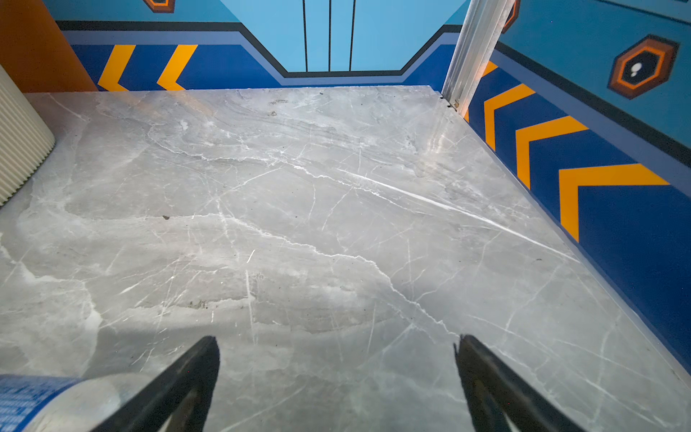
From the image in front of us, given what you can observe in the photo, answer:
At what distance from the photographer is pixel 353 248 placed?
0.677 ft

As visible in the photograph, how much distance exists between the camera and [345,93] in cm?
39.2

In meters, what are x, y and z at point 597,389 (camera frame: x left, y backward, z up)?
(-0.160, -0.149, -0.104)

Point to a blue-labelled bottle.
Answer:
(33,400)

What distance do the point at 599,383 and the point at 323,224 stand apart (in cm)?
21.0

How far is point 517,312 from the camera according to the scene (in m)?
0.18

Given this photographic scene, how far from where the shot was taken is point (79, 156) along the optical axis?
0.27 metres

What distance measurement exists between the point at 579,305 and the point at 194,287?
288 mm

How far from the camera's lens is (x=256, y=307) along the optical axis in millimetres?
172

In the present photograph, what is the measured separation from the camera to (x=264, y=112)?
342 mm

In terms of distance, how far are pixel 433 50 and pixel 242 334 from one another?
469 millimetres

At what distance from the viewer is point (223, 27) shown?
0.34 metres

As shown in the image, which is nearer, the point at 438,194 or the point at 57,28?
the point at 438,194

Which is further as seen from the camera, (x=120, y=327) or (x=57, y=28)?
(x=57, y=28)

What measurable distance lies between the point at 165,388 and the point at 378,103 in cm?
38.1

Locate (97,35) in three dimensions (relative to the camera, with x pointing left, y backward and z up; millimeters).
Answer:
(327, -331, 222)

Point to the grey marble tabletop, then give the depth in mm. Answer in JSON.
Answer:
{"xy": [337, 187], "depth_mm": 252}

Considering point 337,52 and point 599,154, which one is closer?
point 599,154

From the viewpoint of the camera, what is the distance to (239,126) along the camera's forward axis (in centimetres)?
31.6
